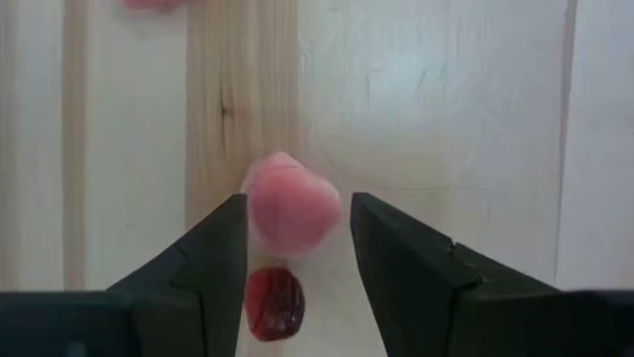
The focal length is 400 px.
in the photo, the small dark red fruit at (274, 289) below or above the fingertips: Below.
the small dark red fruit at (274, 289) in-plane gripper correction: Left: 0.7 cm, down: 3.3 cm.
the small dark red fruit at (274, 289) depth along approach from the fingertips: 0.6 cm.
